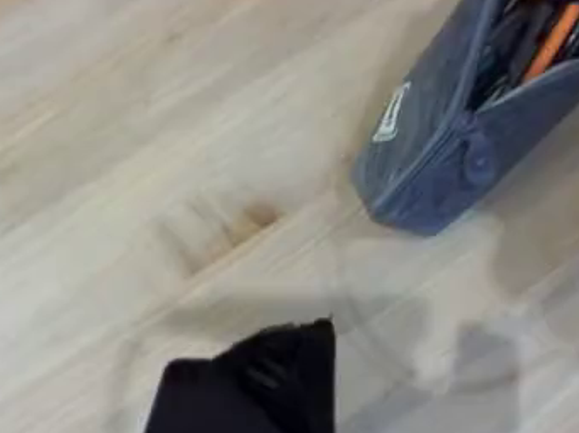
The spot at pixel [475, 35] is 3.8 in above the tabletop.
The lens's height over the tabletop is 16.5 in.
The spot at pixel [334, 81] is 0.0 in above the tabletop.
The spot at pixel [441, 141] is 3.5 in above the tabletop.
